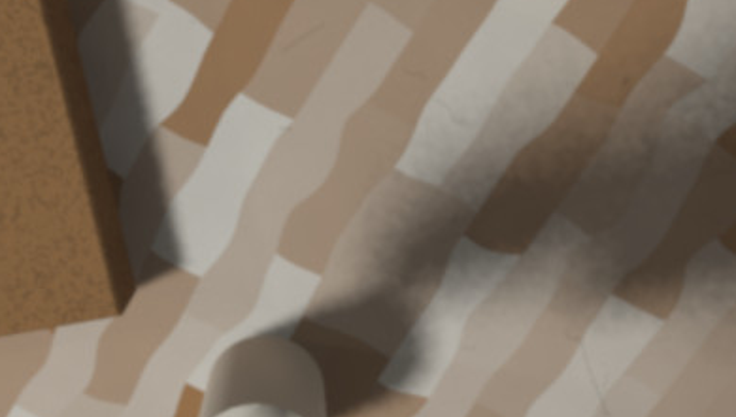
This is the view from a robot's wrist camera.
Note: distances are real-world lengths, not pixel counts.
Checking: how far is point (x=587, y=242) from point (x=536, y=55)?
The distance is about 48 millimeters.
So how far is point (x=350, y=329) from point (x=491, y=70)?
Roughly 72 millimeters.
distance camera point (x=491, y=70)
Maybe 201 millimeters.
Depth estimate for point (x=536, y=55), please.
I'd say 201 millimeters.
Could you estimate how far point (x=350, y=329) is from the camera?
About 212 millimeters.
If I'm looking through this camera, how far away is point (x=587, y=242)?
212 millimeters from the camera.
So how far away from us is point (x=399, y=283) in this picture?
Around 210 millimeters.
